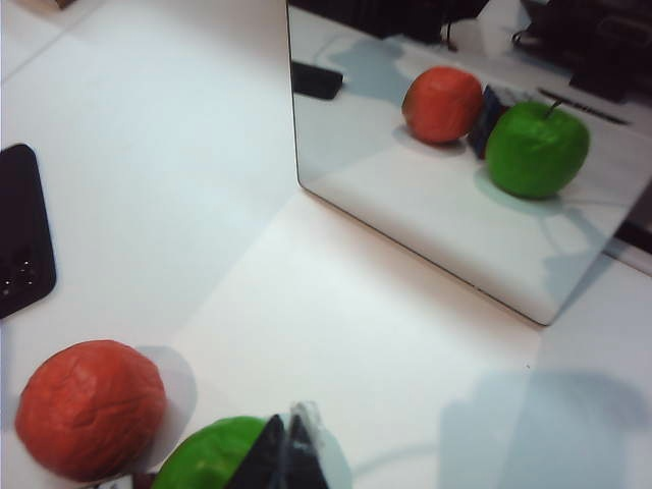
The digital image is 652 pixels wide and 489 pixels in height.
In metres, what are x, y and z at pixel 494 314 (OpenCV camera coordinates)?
(0.102, 0.045, 0.290)

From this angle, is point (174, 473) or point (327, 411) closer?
point (174, 473)

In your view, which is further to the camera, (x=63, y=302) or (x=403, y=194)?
(x=63, y=302)

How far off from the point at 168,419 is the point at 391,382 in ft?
0.460

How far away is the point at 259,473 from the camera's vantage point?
81mm

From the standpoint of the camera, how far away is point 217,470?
208 mm

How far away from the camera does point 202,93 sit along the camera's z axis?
16.55 inches

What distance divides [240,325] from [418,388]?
0.122 metres

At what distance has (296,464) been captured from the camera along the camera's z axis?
85mm

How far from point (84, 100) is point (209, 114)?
0.434 feet

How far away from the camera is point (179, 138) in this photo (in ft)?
1.308

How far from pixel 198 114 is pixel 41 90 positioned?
0.582ft

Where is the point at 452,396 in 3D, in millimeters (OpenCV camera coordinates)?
(71, 90, 272)

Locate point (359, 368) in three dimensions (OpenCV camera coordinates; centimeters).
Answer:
(1.7, 7.8, 28.7)

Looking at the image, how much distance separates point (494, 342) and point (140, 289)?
24.4 cm

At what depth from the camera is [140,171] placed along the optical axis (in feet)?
1.272

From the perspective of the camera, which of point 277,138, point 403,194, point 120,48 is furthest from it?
point 120,48

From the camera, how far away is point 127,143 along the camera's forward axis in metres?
0.405

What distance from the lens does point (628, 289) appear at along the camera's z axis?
0.285 metres

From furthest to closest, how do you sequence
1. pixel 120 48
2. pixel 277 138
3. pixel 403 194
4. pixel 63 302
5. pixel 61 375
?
pixel 120 48 > pixel 277 138 > pixel 63 302 > pixel 403 194 > pixel 61 375

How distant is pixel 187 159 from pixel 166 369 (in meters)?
0.173

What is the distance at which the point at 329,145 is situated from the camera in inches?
12.06

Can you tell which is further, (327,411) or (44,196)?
(44,196)
